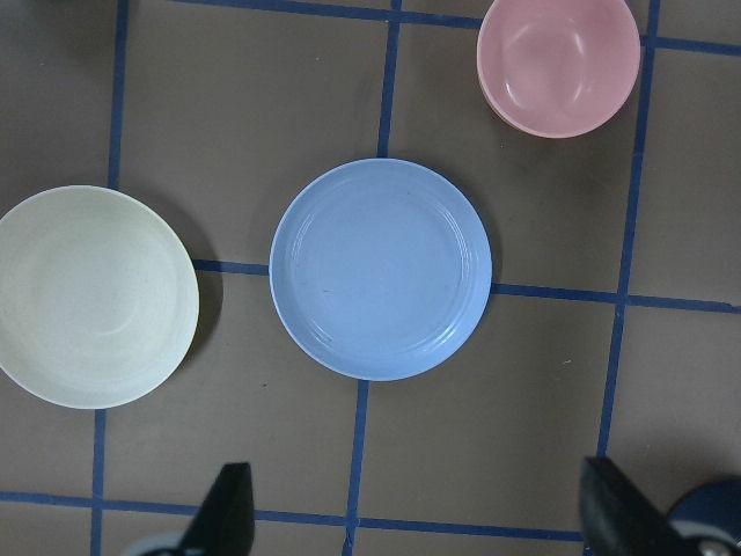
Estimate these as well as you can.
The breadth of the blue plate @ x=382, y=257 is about 7.9 inches.
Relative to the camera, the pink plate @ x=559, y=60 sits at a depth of 19.2 inches.
